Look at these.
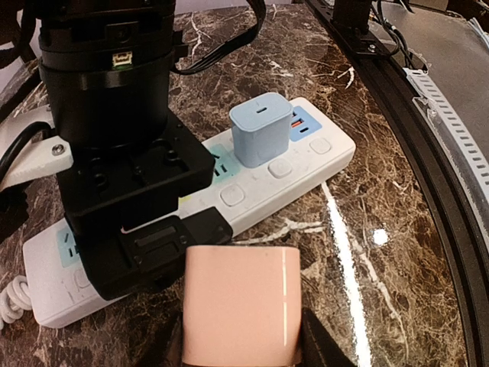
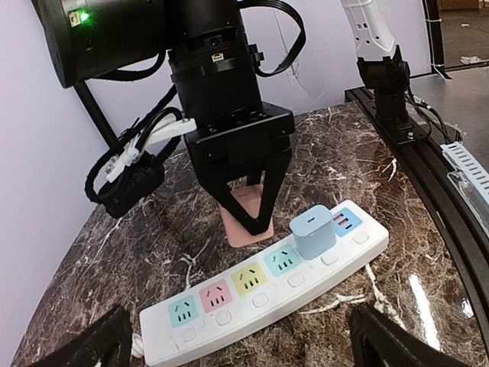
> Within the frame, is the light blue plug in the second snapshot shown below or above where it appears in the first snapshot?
below
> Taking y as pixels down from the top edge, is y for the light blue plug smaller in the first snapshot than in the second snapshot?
yes
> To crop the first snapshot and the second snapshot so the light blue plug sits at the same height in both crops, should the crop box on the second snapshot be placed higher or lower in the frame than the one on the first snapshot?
lower
